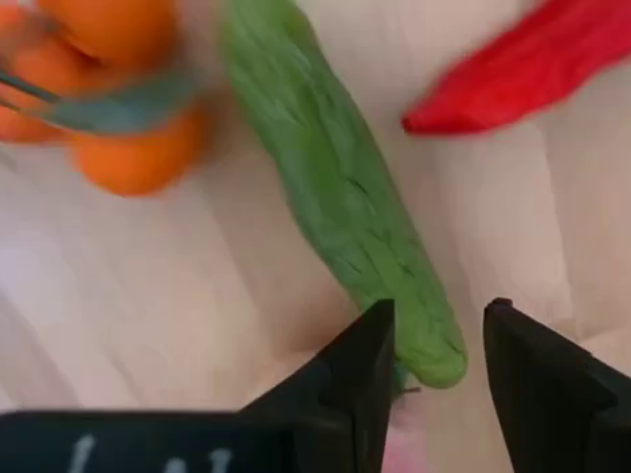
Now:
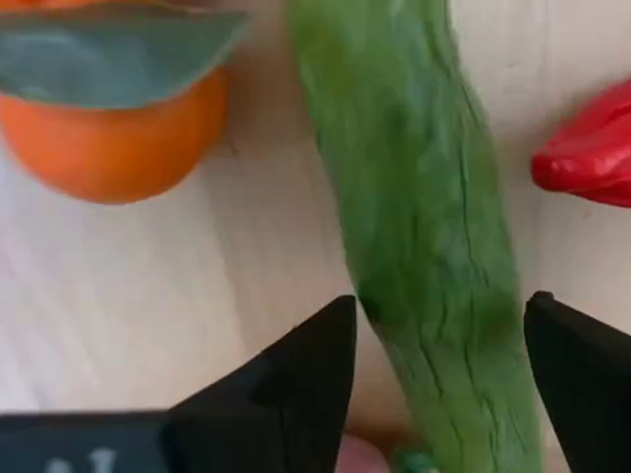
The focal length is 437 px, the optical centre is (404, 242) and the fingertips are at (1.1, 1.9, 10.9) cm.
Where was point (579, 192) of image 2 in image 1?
[435, 134]
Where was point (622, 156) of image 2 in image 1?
[454, 106]
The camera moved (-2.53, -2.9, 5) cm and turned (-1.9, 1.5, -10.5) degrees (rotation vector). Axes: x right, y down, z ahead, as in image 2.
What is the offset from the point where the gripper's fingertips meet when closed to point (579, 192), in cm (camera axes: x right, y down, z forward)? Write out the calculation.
In image 1: (435, 134)
Lens distortion: small
Without the rotation = (435, 134) rotated by (1.9, -1.5, 10.5) degrees = (444, 125)
Shift in x = 444 - 579 = -135 px
Pixels from centre = 444 - 404 = 40 px
Depth = (focal length × move right - pixels from centre × move ahead) / shift = (437 × (-2.53) - 40 × 5) / (-135) = (-1105.61 - 200) / (-135) = -1305.61 / (-135) = 9.7 cm
Right of the camera = (x - centre x) × depth / focal length = (579 - 404) × 9.7 / 437 = 3.9 cm
Down from the camera = (y - centre y) × depth / focal length = (192 - 242) × 9.7 / 437 = -1.1 cm
From the fingertips = (right, down, depth) - fingertips = (3.9, -1.1, 9.7) - (1.1, 1.9, 10.9) = (2.8, -3.0, -1.2) cm
Would the fingertips close on that exact spot? no
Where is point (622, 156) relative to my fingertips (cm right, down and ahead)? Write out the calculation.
In image 1: (454, 106)
Lens distortion: small
Without the rotation = (454, 106) rotated by (1.9, -1.5, 10.5) degrees = (468, 101)
Shift in x = 468 - 622 = -154 px
Pixels from centre = 468 - 404 = 64 px
Depth = (focal length × move right - pixels from centre × move ahead) / shift = (437 × (-2.53) - 64 × 5) / (-154) = (-1105.61 - 320) / (-154) = -1425.61 / (-154) = 9.3 cm
Right of the camera = (x - centre x) × depth / focal length = (622 - 404) × 9.3 / 437 = 4.6 cm
Down from the camera = (y - centre y) × depth / focal length = (156 - 242) × 9.3 / 437 = -1.8 cm
From the fingertips = (right, down, depth) - fingertips = (4.6, -1.8, 9.3) - (1.1, 1.9, 10.9) = (3.5, -3.7, -1.6) cm
Would the fingertips close on that exact spot? no
